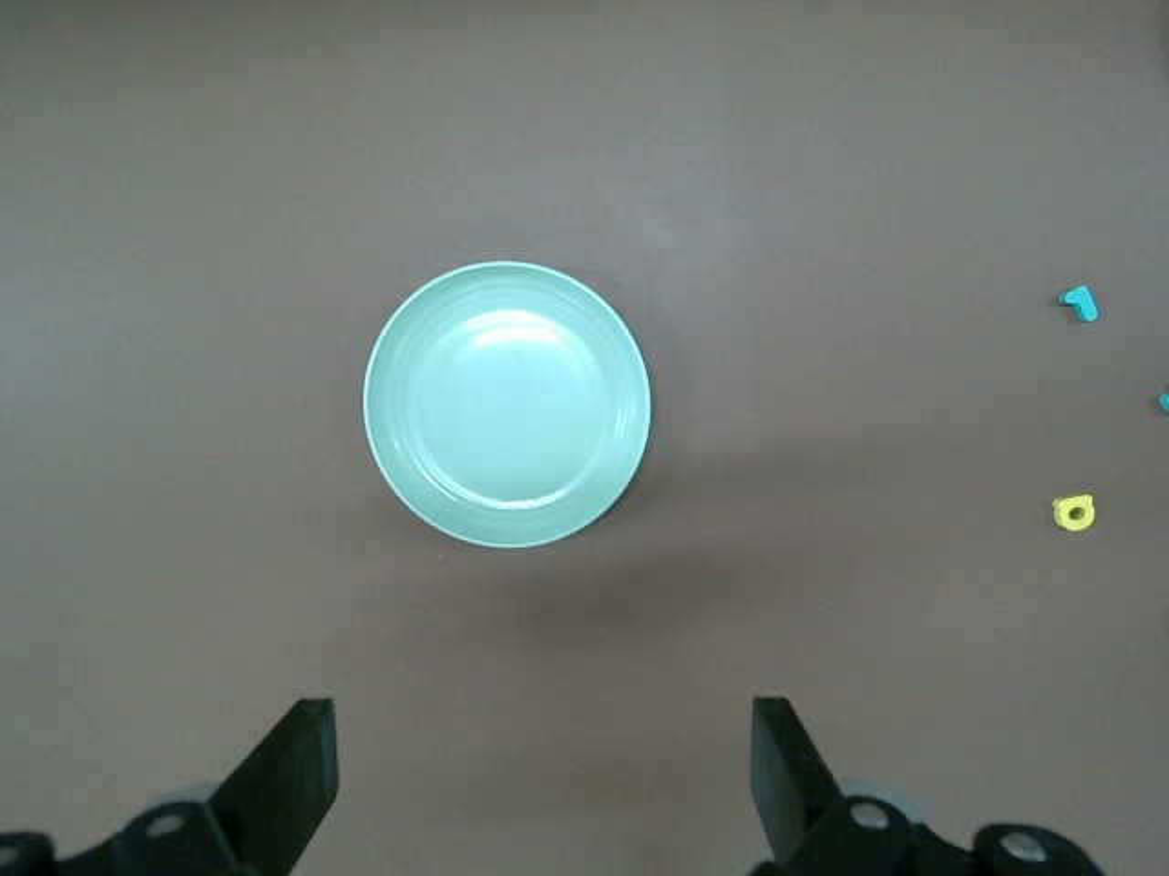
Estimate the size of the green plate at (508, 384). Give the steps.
True size ≈ 19.7 cm
Edges: (506, 261), (506, 546)
Apparent size = 546 - 261 = 285 px
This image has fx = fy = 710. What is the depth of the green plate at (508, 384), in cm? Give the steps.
Depth = focal length * true size / apparent size = 710 * 19.7 / 285 = 49.1 cm
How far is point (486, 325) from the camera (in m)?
0.497
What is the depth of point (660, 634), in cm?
52.9
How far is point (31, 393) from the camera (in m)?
0.518
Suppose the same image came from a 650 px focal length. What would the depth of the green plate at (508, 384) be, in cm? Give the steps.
Depth = focal length * true size / apparent size = 650 * 19.7 / 285 = 44.9 cm
